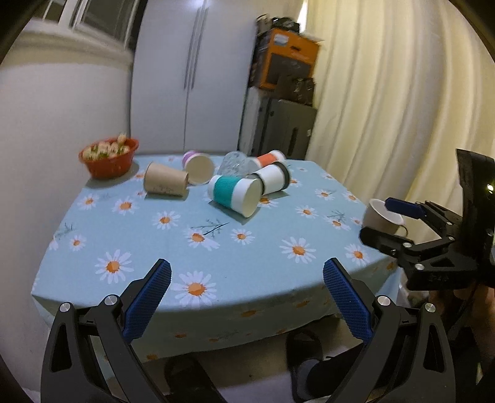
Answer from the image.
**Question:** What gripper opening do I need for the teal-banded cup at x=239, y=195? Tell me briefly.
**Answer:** The physical width of the teal-banded cup at x=239, y=195 comes out to 6.2 cm.

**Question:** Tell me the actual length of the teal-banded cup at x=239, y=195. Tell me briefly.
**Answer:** The actual length of the teal-banded cup at x=239, y=195 is close to 10.4 cm.

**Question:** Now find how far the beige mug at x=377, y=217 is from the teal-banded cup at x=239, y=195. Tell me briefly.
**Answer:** From the teal-banded cup at x=239, y=195 to the beige mug at x=377, y=217 it is 29.9 cm.

